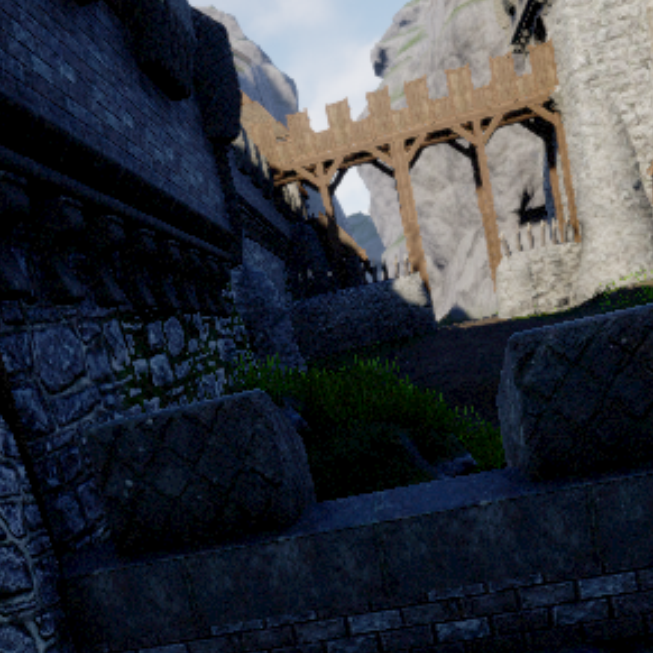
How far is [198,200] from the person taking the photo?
35.7ft

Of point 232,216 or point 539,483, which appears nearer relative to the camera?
point 539,483

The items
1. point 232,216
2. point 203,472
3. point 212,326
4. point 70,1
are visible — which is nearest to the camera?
point 203,472

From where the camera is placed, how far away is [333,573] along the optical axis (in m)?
4.55

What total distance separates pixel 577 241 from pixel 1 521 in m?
37.1

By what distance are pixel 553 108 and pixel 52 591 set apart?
3821 centimetres

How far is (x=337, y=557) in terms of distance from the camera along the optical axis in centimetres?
455

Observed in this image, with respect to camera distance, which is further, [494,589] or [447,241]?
[447,241]

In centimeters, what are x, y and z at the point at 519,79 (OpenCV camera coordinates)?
(924, -1137, 3855)

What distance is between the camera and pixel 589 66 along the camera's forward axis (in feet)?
116

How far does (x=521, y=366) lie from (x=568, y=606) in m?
1.58

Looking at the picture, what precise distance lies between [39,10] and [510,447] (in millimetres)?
5322

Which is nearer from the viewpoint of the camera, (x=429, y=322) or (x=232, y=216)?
(x=232, y=216)

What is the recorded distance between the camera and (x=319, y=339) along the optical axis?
126ft

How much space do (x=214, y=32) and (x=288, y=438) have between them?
9568mm

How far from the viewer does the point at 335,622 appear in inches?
179

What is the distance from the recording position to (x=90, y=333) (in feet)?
23.1

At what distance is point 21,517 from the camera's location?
457cm

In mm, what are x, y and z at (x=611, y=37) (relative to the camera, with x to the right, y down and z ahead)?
(12296, -12011, 35195)

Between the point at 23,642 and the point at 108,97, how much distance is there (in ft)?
18.3

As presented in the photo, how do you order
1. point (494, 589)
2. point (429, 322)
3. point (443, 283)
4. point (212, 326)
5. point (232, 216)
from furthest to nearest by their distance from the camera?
point (443, 283) > point (429, 322) > point (232, 216) > point (212, 326) > point (494, 589)

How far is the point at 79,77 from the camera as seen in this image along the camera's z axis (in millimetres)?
7204

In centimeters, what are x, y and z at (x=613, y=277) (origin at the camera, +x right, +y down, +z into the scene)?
(1300, -189, 3442)
